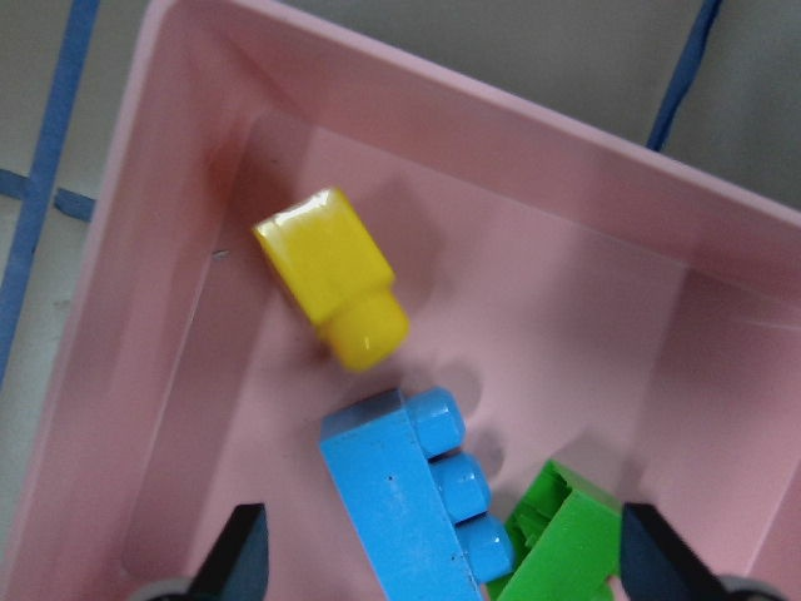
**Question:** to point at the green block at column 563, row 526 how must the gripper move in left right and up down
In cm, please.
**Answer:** Move the gripper 5.5 cm right and 4.6 cm down.

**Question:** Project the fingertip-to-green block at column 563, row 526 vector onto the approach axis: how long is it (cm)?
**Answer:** Roughly 8.1 cm ahead of the tips.

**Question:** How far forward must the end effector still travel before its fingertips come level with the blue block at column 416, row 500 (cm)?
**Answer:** Around 7.3 cm to go.

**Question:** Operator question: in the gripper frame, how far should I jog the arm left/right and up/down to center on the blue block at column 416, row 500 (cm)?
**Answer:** Aligning the claw with the blue block at column 416, row 500 in gripper coordinates takes 0.8 cm left and 3.1 cm down.

